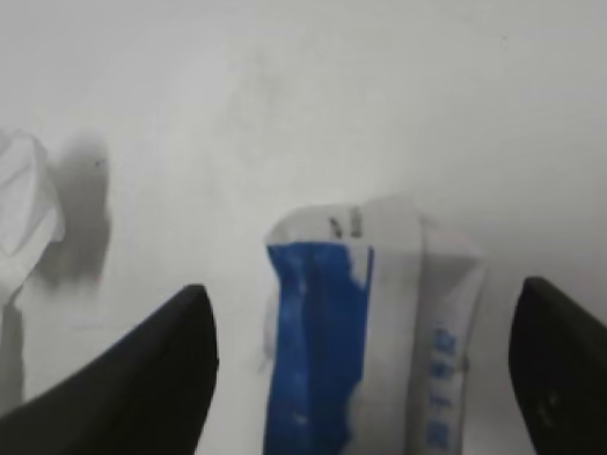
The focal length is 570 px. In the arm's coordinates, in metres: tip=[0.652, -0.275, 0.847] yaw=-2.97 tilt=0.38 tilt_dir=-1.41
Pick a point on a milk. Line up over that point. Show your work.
Milk: pixel (365, 349)
Going straight down, the gripper lands at: (367, 329)
Offset right in the picture ≈ -0.002 m
Offset up in the picture ≈ 0.007 m (as if seen from straight overhead; perspective puts the point's pixel below the landing spot)
Picture right, in the arm's axes = (cos(yaw), sin(yaw)) = (cos(-2.97), sin(-2.97)) = (-0.985, -0.171)
Picture up, in the arm's axes = (-sin(yaw), cos(yaw)) = (0.171, -0.985)
Move = offset right * picture right + offset up * picture up = -0.002 * (-0.985, -0.171) + 0.007 * (0.171, -0.985) = (0.003, -0.007) m
Goal = tip + move = (0.652, -0.275) + (0.003, -0.007) = (0.655, -0.282) m
Length of the move = sqrt(0.003^2 + (-0.007)^2) = 0.008 m
Lined up already (within 0.02 m)? 0.008 < 0.02, so yes
